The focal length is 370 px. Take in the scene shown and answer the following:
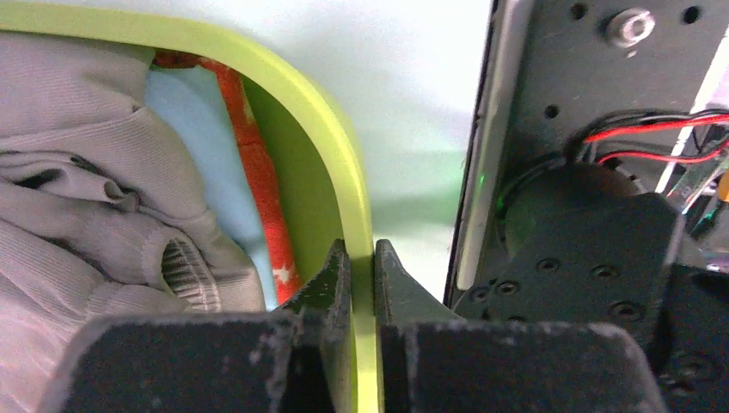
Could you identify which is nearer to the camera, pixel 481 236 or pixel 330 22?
pixel 330 22

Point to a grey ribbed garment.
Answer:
[85,173]

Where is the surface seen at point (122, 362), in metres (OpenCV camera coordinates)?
(-0.022, 0.014, 0.032)

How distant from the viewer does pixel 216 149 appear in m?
0.147

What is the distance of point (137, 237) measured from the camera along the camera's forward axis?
13.6 cm

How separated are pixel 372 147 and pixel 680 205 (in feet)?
0.525

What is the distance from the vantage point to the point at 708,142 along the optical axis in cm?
16.9

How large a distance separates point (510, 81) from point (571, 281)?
115mm

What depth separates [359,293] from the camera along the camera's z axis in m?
0.129

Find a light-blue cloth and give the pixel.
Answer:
(194, 145)

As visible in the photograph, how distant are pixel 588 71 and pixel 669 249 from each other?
3.91 inches

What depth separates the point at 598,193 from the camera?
0.136 meters

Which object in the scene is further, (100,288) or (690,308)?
(100,288)

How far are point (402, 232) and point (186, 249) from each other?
0.120 meters

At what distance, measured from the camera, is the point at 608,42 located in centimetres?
15.2

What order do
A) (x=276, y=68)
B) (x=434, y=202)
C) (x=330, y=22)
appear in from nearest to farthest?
(x=276, y=68) < (x=330, y=22) < (x=434, y=202)

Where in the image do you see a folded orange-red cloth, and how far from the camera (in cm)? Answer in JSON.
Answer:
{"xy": [257, 194], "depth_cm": 16.3}

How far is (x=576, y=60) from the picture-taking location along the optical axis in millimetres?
157

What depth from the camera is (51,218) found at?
4.98 inches

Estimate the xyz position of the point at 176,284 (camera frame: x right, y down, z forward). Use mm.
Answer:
(-78, 32, 150)
